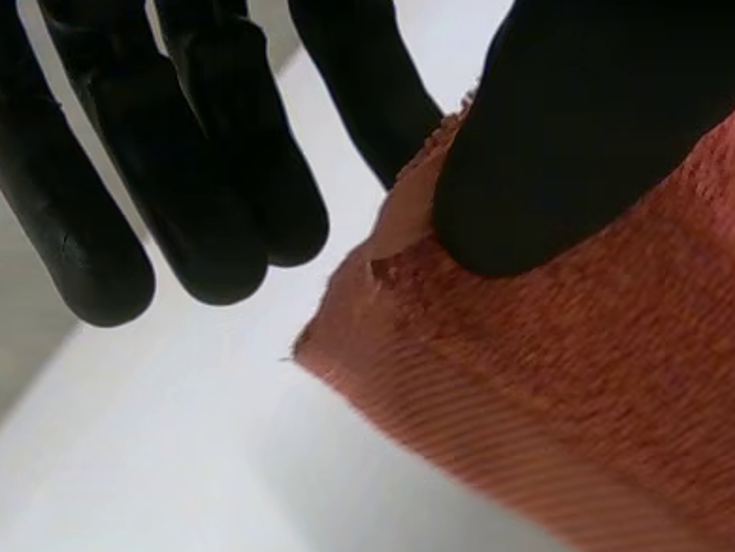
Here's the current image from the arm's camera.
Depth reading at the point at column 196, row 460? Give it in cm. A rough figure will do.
38
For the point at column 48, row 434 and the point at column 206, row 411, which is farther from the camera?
point at column 48, row 434
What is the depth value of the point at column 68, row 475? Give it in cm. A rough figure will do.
47
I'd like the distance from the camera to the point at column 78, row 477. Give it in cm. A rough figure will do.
46
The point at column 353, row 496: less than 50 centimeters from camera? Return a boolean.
true
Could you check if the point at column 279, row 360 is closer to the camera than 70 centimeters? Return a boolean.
true
